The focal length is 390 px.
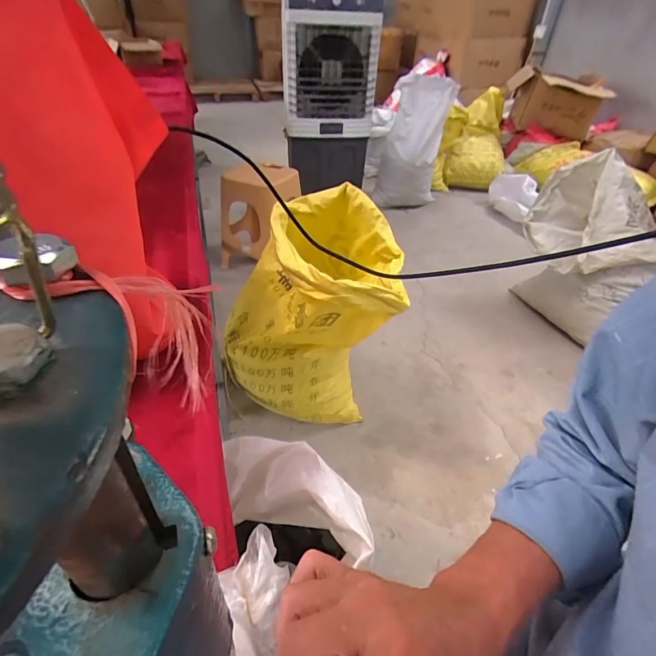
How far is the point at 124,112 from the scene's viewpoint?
0.41 m

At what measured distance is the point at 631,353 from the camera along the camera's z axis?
0.29m

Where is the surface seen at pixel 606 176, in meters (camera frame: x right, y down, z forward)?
(1.059, -0.575, 1.493)

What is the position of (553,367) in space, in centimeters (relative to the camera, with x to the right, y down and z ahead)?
(86.6, 15.0, 150.7)

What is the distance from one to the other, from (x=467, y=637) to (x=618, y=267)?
1737mm

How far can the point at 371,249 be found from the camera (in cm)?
103.1

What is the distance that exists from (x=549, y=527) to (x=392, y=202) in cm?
269.4

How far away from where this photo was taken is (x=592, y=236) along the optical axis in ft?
4.91

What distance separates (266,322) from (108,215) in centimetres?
67.9

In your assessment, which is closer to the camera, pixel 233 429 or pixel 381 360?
pixel 233 429

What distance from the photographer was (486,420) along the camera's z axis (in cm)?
130.5

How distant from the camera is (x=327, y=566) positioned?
0.815 ft

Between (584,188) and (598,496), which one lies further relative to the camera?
(584,188)

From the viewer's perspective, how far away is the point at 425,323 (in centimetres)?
167.3

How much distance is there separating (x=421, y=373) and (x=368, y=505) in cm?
56.3

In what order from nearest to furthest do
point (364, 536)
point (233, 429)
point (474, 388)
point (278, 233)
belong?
point (364, 536) < point (278, 233) < point (233, 429) < point (474, 388)

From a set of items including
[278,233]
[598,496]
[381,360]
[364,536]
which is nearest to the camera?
[598,496]

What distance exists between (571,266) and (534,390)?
497mm

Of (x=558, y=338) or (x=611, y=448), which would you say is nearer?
(x=611, y=448)

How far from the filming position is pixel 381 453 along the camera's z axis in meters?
1.19

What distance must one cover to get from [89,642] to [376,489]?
1.09 meters

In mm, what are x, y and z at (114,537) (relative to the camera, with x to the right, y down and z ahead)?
(-56, 55, 103)

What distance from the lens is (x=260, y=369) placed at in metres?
1.07
